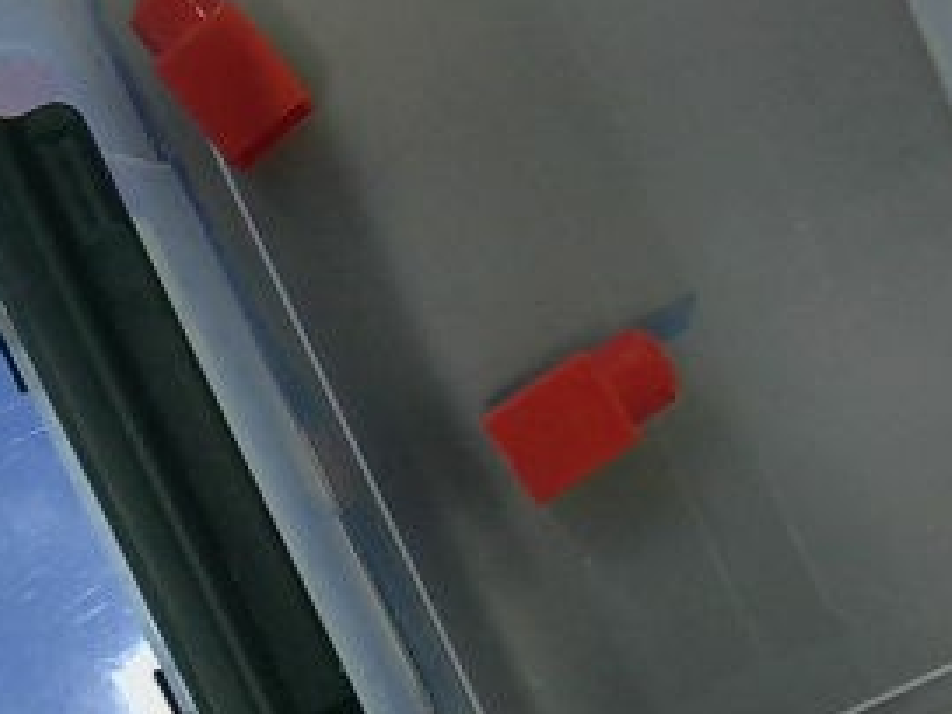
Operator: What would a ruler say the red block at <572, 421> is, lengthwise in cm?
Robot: around 5.9 cm
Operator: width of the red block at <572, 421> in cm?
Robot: around 3.2 cm
